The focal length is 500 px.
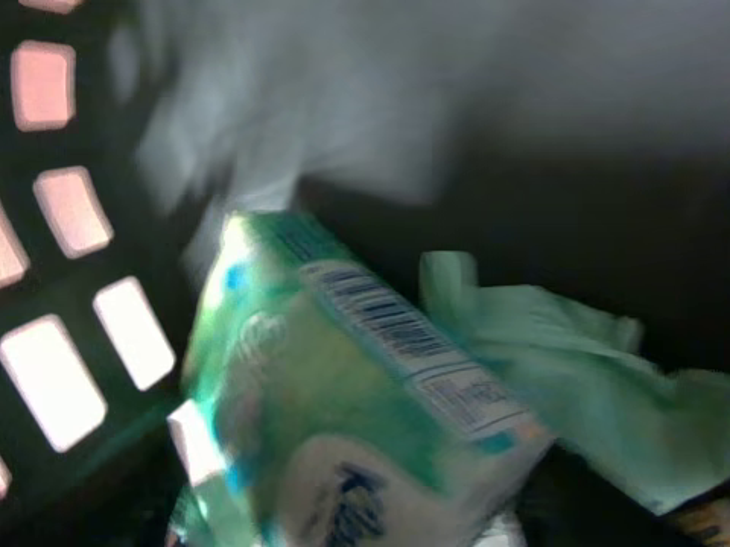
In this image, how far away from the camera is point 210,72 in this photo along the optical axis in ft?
0.390

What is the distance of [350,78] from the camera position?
0.110m

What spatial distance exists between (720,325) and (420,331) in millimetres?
69

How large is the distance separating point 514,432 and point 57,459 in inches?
3.48

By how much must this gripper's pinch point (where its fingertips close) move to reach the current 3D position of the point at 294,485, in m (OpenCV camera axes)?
(-0.006, 0.001, -0.015)

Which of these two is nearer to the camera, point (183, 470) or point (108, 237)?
point (183, 470)

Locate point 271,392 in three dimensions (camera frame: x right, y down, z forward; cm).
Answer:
(-1.7, 2.1, 8.7)

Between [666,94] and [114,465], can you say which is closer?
[114,465]

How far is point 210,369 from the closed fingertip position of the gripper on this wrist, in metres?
0.031

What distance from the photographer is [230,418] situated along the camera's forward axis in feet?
0.307

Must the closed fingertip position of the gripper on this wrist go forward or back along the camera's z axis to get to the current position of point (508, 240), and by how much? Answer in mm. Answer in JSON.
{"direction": "forward", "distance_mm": 18}

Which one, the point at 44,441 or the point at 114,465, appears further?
the point at 44,441

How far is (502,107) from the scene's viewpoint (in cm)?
10.4

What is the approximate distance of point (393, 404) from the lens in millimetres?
73

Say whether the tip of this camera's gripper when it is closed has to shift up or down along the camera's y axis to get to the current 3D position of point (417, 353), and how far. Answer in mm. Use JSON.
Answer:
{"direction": "up", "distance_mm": 21}

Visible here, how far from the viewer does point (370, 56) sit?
10.8 cm

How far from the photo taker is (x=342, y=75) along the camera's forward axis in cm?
11.1

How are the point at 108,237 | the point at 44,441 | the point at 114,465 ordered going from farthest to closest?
the point at 108,237, the point at 44,441, the point at 114,465

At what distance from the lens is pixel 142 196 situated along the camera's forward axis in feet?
0.422

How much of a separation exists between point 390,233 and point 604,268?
48 millimetres

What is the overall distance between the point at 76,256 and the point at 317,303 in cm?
6.5

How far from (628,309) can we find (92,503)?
108mm

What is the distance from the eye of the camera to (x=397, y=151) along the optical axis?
113mm

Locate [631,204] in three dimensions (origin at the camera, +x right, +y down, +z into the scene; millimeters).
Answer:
(55, -14, 104)

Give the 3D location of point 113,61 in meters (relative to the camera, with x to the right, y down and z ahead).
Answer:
(-0.061, -0.051, 0.116)

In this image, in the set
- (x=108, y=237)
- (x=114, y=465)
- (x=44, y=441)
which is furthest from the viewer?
(x=108, y=237)

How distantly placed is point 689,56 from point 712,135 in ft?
0.051
